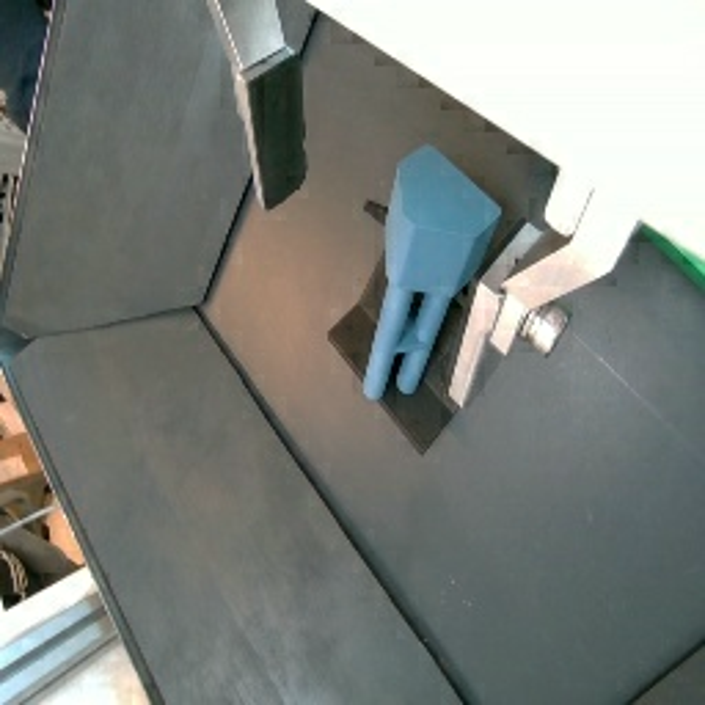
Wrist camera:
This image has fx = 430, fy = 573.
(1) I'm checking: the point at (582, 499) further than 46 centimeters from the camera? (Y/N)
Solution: N
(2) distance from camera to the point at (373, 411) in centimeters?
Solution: 42 centimeters
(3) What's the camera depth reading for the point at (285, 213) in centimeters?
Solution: 46 centimeters
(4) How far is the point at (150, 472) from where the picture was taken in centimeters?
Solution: 46 centimeters
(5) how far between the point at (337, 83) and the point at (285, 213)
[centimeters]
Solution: 11 centimeters
